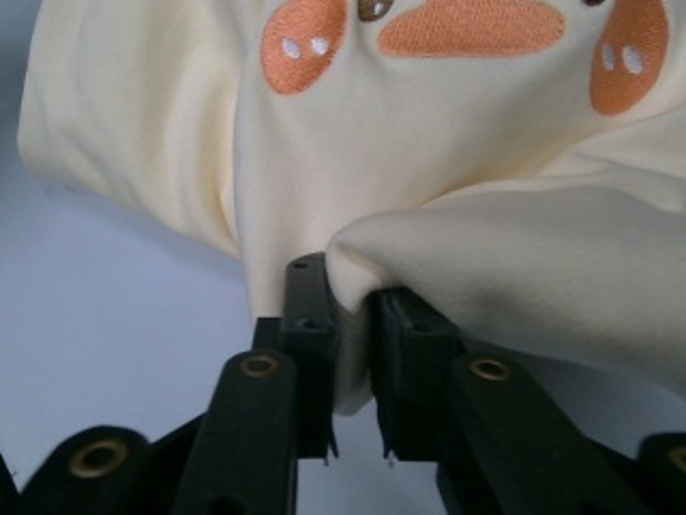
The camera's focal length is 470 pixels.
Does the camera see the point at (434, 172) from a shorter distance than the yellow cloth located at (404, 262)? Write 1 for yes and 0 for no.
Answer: 0
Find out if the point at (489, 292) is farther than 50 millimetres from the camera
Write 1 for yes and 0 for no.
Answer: 1
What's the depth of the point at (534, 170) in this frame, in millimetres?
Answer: 120 millimetres
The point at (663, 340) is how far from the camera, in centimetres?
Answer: 8.1 centimetres
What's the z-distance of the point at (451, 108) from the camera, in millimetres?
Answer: 105 millimetres
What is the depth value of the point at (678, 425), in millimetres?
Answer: 103 millimetres
